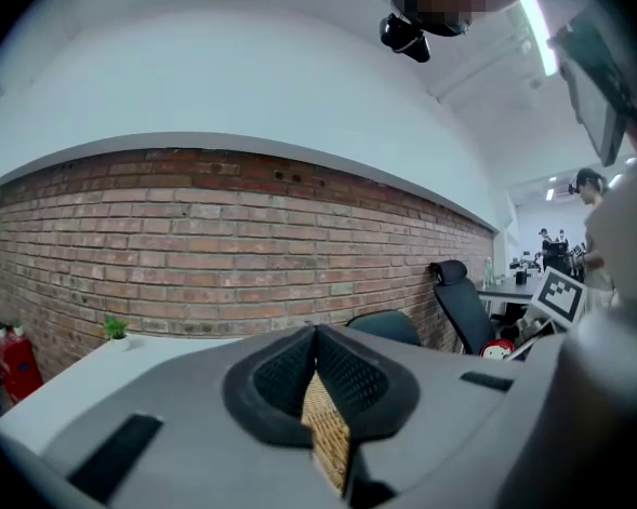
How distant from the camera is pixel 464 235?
1264 mm

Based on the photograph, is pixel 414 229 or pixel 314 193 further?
pixel 414 229

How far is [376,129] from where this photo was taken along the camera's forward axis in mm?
627

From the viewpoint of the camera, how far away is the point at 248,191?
542 millimetres

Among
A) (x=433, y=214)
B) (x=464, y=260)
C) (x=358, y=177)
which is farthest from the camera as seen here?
(x=464, y=260)

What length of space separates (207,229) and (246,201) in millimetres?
168

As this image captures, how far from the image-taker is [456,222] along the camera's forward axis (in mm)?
1192

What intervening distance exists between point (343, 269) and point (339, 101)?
74.9 centimetres

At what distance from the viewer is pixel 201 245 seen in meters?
0.474

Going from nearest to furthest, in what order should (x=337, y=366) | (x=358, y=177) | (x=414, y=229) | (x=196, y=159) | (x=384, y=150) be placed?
(x=337, y=366) → (x=196, y=159) → (x=384, y=150) → (x=358, y=177) → (x=414, y=229)

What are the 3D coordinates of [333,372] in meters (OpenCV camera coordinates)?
(0.009, 0.067, 0.082)

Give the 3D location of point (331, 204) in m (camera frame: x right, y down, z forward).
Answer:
(0.056, -0.213, 0.678)

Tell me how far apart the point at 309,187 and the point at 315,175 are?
65mm

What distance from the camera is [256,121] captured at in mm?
416

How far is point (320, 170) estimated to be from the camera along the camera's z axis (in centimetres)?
66.2

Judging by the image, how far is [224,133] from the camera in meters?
0.382

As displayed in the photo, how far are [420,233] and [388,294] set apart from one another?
45.3 centimetres

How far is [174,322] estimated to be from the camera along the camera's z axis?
42.0cm

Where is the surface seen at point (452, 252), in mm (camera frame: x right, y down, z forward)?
(1087, -8, 1118)

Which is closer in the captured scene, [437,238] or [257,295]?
[257,295]

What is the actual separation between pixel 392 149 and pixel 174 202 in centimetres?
93.9

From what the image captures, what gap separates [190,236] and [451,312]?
1.168m

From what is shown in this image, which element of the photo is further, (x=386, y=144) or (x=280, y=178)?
(x=386, y=144)
